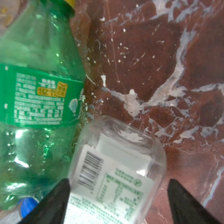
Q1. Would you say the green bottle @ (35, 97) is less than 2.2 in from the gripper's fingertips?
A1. no

